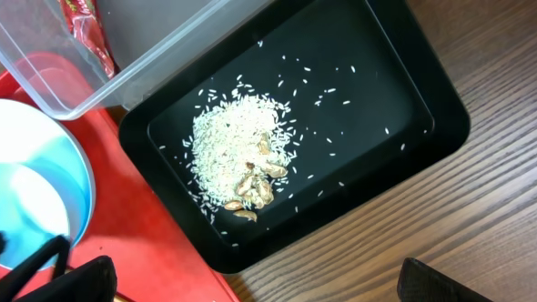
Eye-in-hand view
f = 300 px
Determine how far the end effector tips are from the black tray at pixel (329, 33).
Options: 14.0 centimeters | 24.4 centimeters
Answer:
24.4 centimeters
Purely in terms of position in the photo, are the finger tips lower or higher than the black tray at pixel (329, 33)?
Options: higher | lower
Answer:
lower
